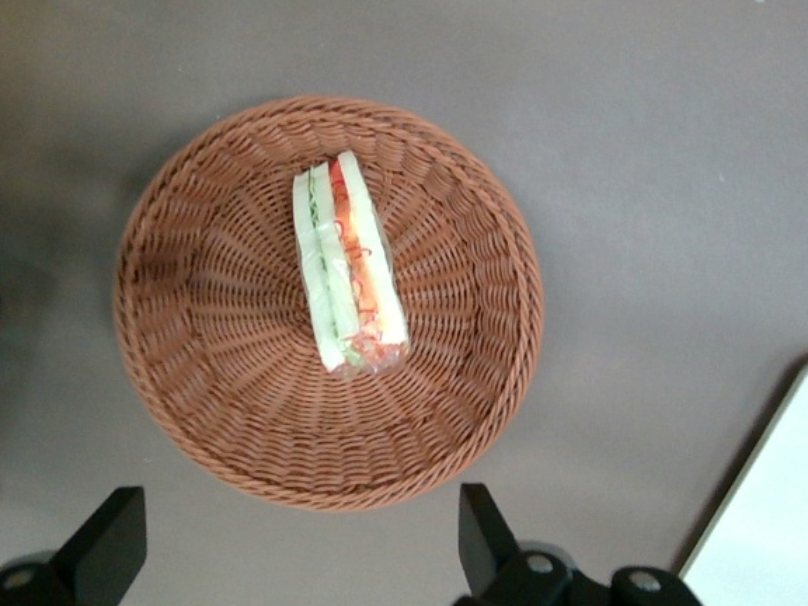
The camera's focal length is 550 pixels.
is the round reddish-brown basket at [209, 357] more than 10cm across
(Y/N)
Y
Relative position in the image: is the sandwich right or left of the cream tray at [776, 512]?
left
With the sandwich as reference, answer right or left: where is the round reddish-brown basket at [209, 357] in the image?
left
From the cream tray at [776, 512], is the sandwich down or up in the frame?
up
On screen, is the sandwich positioned down or up compared with the round reddish-brown basket at [209, 357]?
up
